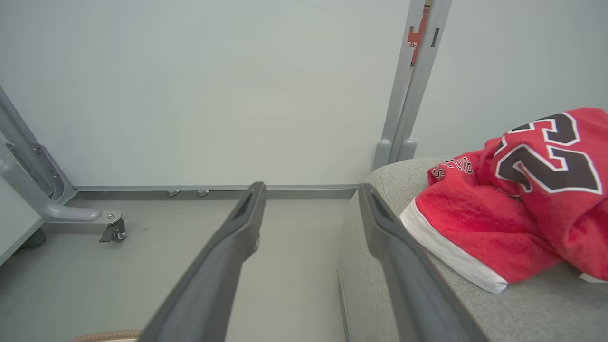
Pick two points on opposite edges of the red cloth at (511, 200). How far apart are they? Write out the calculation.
True size ≈ 12.8 cm
Edge pixels: (511, 130), (511, 282)
Size in pixels = 282 - 130 = 152 px
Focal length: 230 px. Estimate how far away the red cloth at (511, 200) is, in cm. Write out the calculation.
Depth = focal length × true size / size in pixels = 230 × 12.8 / 152 = 19.4 cm
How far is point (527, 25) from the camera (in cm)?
46.5
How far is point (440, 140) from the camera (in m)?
0.630
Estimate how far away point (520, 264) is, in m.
0.179
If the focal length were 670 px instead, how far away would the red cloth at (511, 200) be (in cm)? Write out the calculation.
Depth = focal length × true size / size in pixels = 670 × 12.8 / 152 = 56.4 cm
